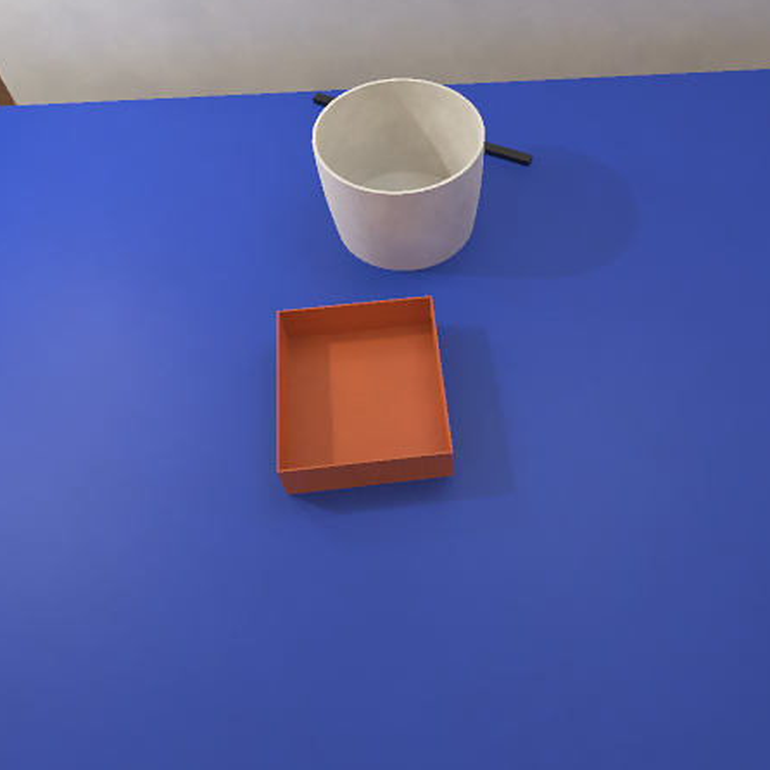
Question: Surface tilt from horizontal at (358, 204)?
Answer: 88 deg

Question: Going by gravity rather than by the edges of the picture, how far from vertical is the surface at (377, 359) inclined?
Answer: 90 deg

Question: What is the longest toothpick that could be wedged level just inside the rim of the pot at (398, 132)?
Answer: 16 cm

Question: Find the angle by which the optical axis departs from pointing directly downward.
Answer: 33 deg

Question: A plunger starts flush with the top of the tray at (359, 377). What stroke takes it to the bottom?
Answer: 4 cm

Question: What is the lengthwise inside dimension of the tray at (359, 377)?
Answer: 16 cm

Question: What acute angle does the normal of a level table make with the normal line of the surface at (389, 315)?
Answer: 90 deg

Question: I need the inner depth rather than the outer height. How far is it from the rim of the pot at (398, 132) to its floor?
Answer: 11 cm

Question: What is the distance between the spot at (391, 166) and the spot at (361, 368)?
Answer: 26 cm

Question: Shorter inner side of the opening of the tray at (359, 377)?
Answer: 14 cm

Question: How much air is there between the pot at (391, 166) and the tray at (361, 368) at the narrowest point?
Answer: 6 cm

